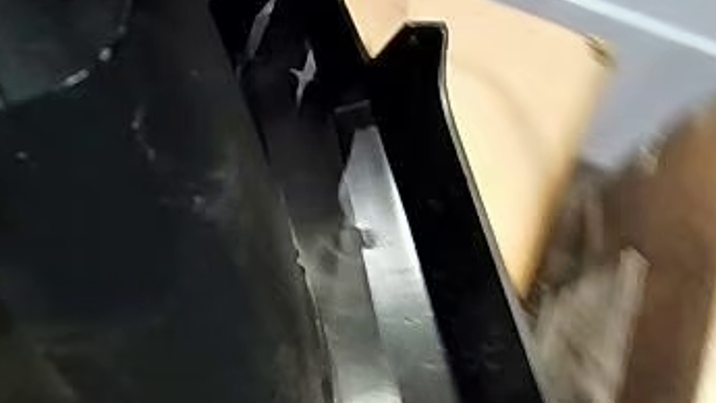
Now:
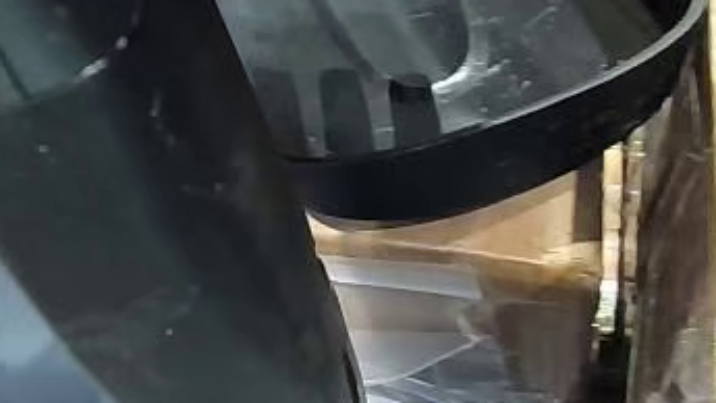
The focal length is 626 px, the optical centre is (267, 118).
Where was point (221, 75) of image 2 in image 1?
on the gripper
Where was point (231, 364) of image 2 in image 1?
on the gripper
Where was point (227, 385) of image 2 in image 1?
on the gripper
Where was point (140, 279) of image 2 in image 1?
on the gripper
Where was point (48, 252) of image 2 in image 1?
on the gripper
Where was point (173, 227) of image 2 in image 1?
on the gripper
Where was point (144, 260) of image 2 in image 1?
on the gripper
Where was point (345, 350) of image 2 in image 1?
on the gripper
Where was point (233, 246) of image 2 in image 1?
on the gripper
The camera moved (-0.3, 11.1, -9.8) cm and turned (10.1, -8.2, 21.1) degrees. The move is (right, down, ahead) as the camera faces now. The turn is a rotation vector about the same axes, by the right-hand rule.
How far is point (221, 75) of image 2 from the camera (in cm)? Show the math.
Same point in image 1: it moves with the camera, so can't triangulate
Estimated depth ≈ 6.5 cm
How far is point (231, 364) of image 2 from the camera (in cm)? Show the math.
Same point in image 1: it moves with the camera, so can't triangulate
Estimated depth ≈ 7.6 cm
